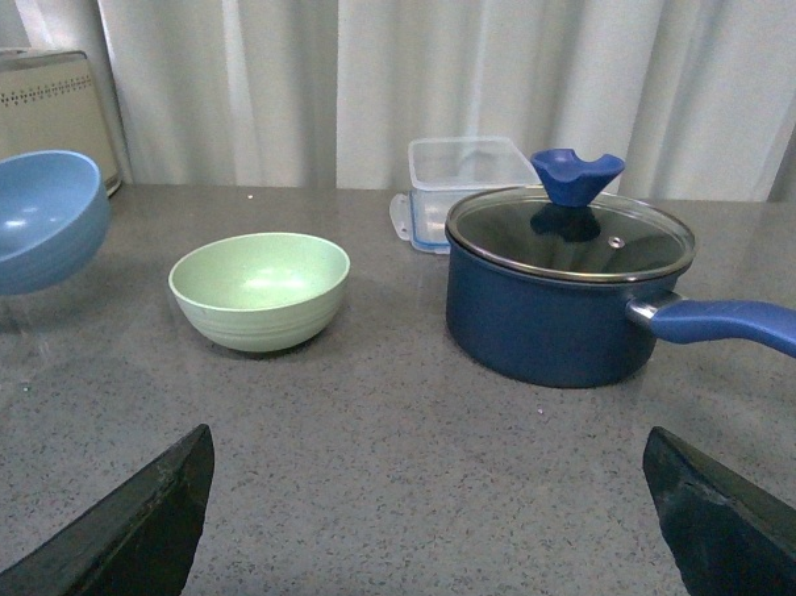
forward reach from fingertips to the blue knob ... 26.2cm
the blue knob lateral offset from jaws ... 11.8cm to the right
